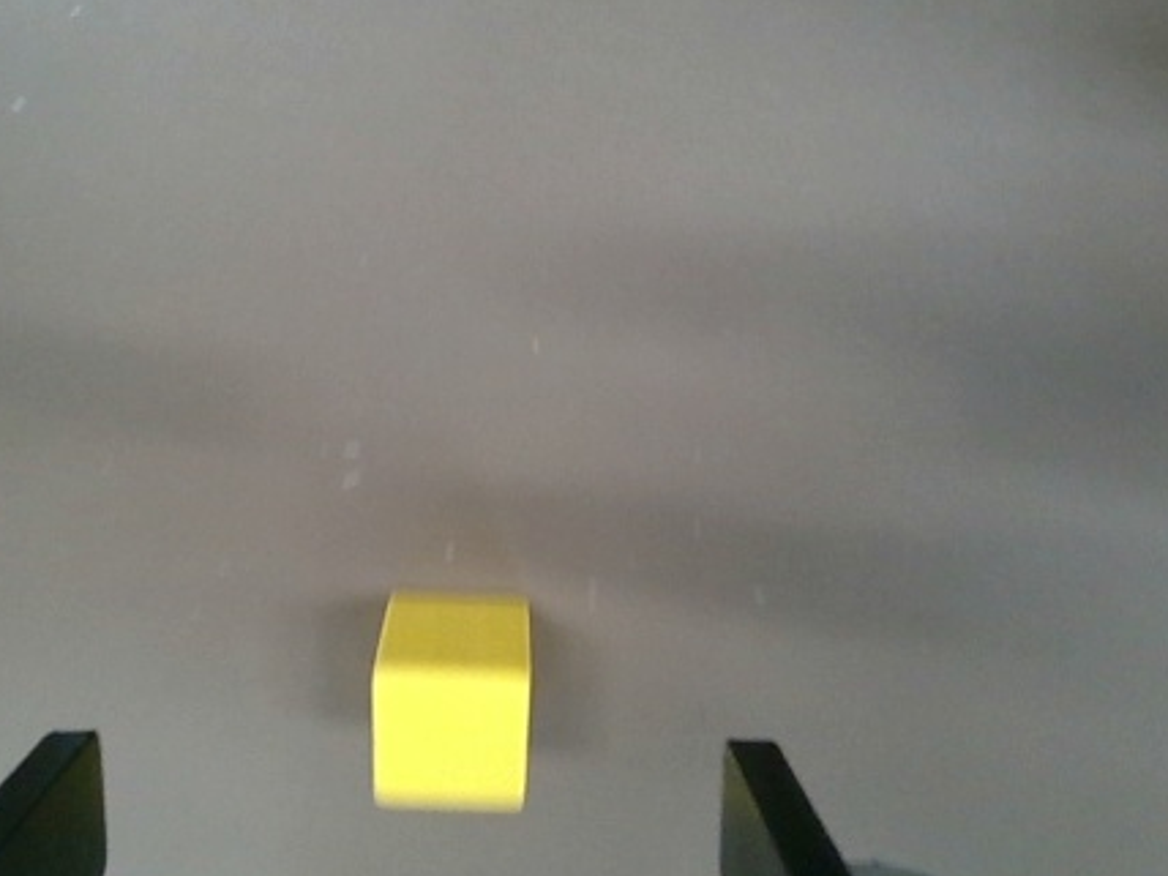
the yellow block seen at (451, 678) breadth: 0.049 m
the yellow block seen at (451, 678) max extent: 0.070 m
